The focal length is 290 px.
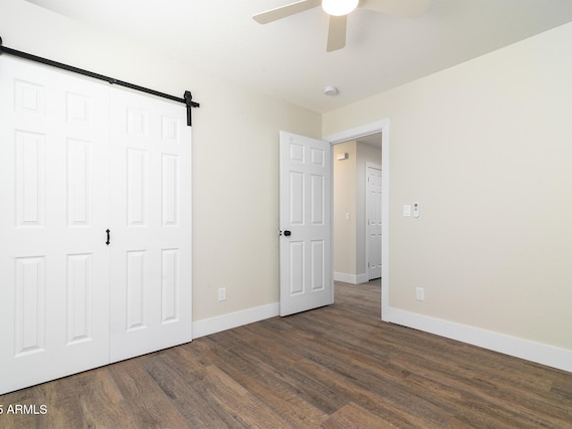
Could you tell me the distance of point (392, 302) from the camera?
10.5 ft

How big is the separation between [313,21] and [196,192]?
70.5 inches

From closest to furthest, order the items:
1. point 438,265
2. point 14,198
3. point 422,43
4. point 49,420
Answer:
point 49,420
point 14,198
point 422,43
point 438,265

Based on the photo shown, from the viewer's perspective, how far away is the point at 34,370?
204cm

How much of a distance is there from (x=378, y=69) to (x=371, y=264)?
12.1ft

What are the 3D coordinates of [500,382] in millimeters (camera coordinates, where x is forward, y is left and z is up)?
(1964, -1497, -1172)

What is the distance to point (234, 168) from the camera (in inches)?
125

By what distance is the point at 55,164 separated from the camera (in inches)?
84.8

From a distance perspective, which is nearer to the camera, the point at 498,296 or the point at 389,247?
the point at 498,296

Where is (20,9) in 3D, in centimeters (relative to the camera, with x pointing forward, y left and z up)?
(206, 182, 141)

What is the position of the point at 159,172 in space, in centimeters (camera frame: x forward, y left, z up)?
(262, 112, 37)

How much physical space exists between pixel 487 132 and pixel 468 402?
2.20m

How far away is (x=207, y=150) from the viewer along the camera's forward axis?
2.97 meters

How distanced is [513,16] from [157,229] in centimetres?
325

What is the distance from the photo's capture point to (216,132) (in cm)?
304

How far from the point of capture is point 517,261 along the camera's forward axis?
2.38 meters

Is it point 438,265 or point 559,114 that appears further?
point 438,265

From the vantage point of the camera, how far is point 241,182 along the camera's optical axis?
323cm

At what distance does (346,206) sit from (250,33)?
362 centimetres

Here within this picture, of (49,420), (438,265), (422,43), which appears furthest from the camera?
(438,265)

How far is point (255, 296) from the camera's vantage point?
10.9ft

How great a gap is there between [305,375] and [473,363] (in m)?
1.36
